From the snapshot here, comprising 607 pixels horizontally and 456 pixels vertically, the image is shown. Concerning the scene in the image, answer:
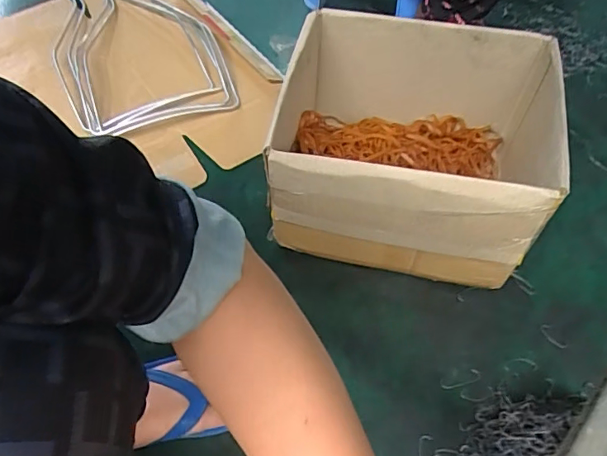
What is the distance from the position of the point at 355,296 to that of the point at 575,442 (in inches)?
11.63

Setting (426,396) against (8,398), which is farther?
(426,396)

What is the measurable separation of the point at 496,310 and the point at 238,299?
487mm

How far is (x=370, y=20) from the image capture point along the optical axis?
670mm

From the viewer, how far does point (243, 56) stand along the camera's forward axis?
89.8 cm

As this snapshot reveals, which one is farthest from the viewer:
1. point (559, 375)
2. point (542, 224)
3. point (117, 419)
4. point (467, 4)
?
point (467, 4)

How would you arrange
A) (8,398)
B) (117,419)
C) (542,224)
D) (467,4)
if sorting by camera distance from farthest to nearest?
(467,4) → (542,224) → (117,419) → (8,398)

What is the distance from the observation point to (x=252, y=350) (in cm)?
25.5

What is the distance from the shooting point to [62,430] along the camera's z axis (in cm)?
19.1

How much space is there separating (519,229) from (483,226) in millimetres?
36

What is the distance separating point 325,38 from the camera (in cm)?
71.0

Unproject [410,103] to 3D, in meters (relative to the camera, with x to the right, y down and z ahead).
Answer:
(0.161, -0.189, 0.772)

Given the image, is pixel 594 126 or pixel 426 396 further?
pixel 594 126

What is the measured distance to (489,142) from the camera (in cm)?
73.7

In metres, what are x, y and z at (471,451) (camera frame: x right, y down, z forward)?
(0.185, 0.249, 0.544)

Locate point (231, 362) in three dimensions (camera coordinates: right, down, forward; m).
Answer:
(-0.039, 0.072, 0.257)

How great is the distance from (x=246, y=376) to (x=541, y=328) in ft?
1.678

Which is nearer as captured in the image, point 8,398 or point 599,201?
point 8,398

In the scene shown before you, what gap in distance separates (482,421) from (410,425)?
0.081 m

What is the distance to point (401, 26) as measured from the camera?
2.218ft

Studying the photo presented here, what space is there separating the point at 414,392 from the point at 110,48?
2.625 ft

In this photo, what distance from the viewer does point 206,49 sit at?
2.980 ft

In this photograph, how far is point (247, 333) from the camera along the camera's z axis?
256 millimetres
